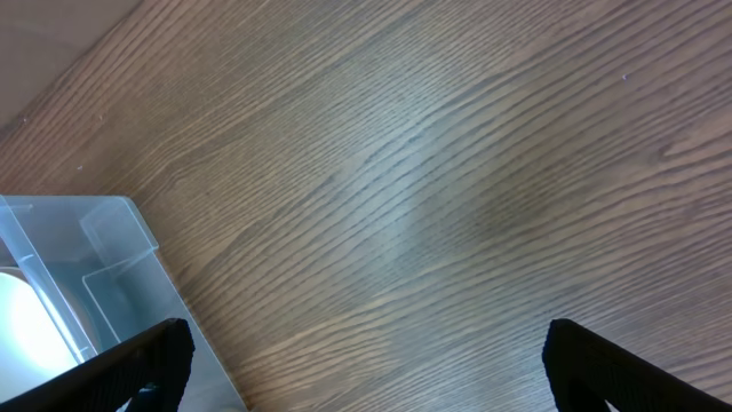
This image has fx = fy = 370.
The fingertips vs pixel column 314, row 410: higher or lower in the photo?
higher
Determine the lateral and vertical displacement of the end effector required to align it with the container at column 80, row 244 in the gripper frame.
left by 27.1cm; down by 10.9cm
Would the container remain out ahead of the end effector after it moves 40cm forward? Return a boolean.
false
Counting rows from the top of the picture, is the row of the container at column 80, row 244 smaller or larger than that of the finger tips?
smaller
